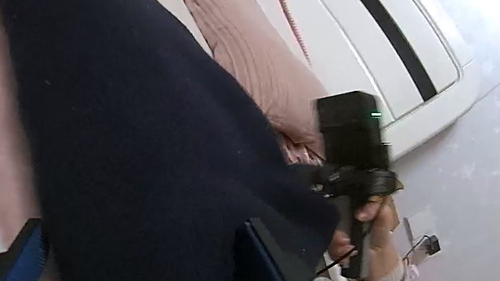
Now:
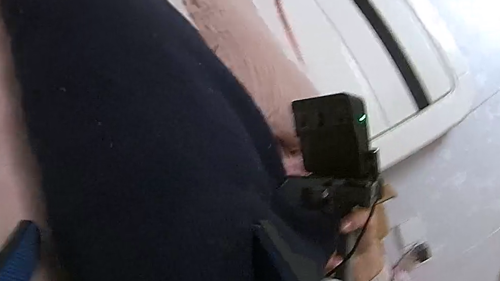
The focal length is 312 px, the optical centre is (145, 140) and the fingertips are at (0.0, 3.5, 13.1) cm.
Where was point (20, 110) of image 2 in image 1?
[18, 108]
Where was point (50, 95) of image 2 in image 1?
[47, 94]
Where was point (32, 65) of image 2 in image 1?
[25, 65]
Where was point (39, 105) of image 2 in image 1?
[33, 101]
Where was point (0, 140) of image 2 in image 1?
[0, 135]
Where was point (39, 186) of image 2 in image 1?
[37, 182]
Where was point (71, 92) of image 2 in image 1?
[68, 92]
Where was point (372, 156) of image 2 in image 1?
[383, 150]
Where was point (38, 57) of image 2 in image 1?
[30, 57]
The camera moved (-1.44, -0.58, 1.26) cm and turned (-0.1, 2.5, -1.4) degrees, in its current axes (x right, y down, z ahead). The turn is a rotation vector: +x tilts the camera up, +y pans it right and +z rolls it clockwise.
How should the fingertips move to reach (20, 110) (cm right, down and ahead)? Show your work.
In image 1: (18, 108)
Lens distortion: small
Corrected for the turn = (18, 108) rotated by (0.1, -2.5, 1.4) degrees = (3, 104)
Parallax in x = 3 - 20 = -17 px
Pixels from centre = 3 - 145 = -142 px
Depth = (focal length · move right - pixels from centre · move ahead) / parallax = (312 · (-1.44) - (-142) · 1.26) / (-17) = (-449.28 - (-178.92)) / (-17) = -270.36 / (-17) = 15.9 cm
Right of the camera ≈ -6.8 cm
Down from the camera ≈ -1.6 cm
Offset = (right, down, depth) - fingertips = (-6.8, -1.6, 15.9) - (0.0, 3.5, 13.1) = (-6.8, -5.1, 2.8) cm
Between the fingers? no
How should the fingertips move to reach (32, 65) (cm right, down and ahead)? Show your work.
In image 1: (25, 65)
Lens distortion: too large to triangulate
Depth by eye ≈ 14.6 cm
Right of the camera ≈ -5.7 cm
Down from the camera ≈ -3.7 cm
Offset = (right, down, depth) - fingertips = (-5.7, -3.7, 14.6) - (0.0, 3.5, 13.1) = (-5.7, -7.2, 1.5) cm
Between the fingers? no
